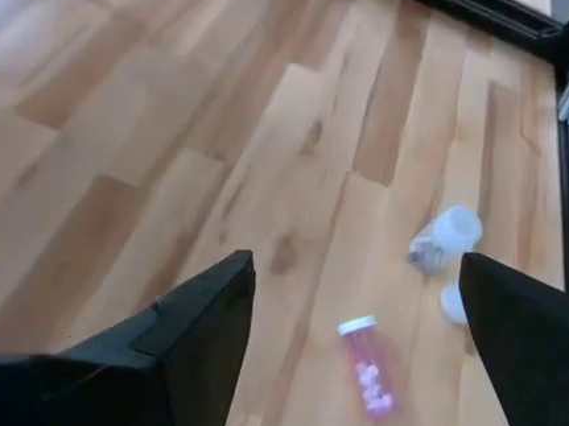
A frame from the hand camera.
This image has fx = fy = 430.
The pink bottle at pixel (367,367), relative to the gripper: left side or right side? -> right
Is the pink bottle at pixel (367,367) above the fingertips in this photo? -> no
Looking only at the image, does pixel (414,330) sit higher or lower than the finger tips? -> lower
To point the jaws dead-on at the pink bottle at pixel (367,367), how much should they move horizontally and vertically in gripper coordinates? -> right: 1.8 cm, down: 16.2 cm
